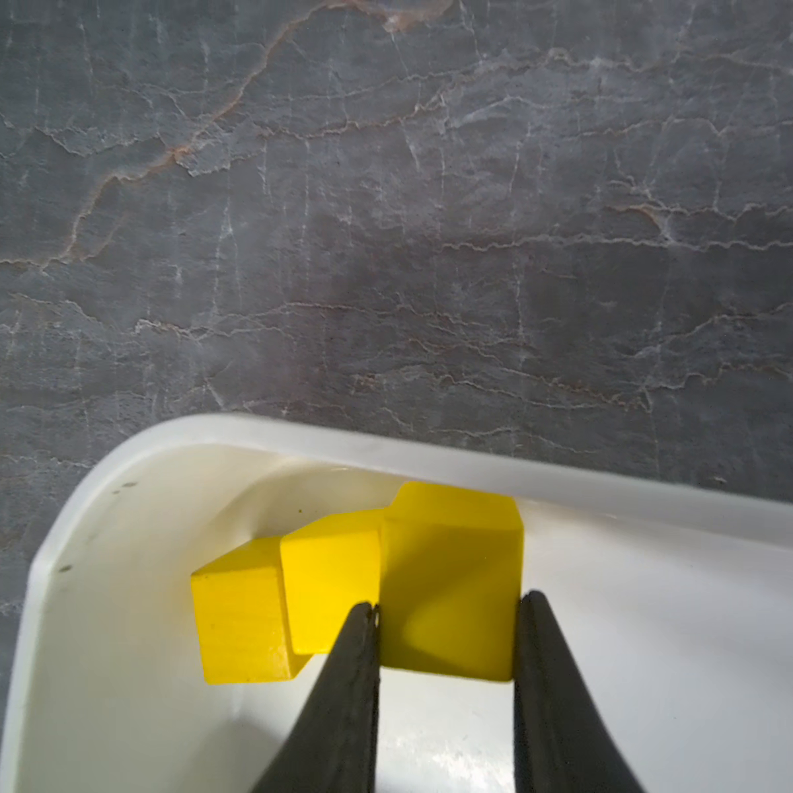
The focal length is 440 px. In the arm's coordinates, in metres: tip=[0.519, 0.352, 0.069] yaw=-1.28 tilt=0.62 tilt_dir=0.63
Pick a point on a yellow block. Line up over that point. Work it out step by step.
Yellow block: at (448, 591)
Spot straight below the gripper: (439, 637)
Error right in the image ≈ 0.005 m
Error up in the image ≈ 0.012 m
Image right, in the arm's axes = (cos(yaw), sin(yaw)) = (cos(-1.28), sin(-1.28)) = (0.287, -0.958)
Image up, in the arm's axes = (-sin(yaw), cos(yaw)) = (0.958, 0.287)
Move = error right * image right + error up * image up = 0.005 * (0.287, -0.958) + 0.012 * (0.958, 0.287) = (0.013, -0.001) m
Goal = tip + move = (0.519, 0.352) + (0.013, -0.001) = (0.532, 0.351) m
Distance to move = sqrt(0.013^2 + (-0.001)^2) = 0.013 m
Lined up to begin with (within 0.02 m)? 0.013 < 0.02, so yes
